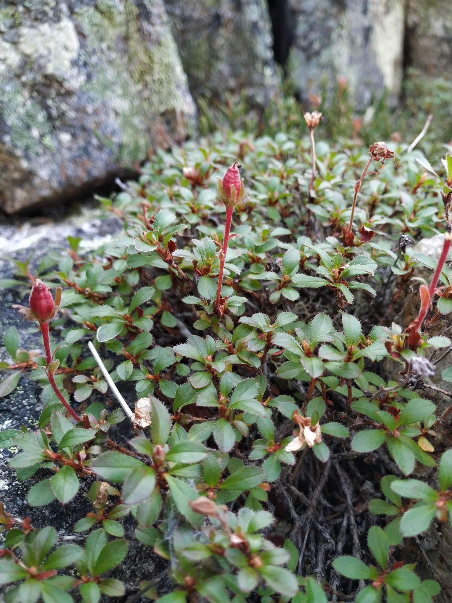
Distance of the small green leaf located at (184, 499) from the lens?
~3.9 inches
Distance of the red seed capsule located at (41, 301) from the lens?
~4.2 inches
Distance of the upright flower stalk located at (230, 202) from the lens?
~4.4 inches
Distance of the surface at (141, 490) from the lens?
~3.7 inches
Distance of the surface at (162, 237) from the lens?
~5.6 inches
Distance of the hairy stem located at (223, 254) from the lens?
~4.7 inches
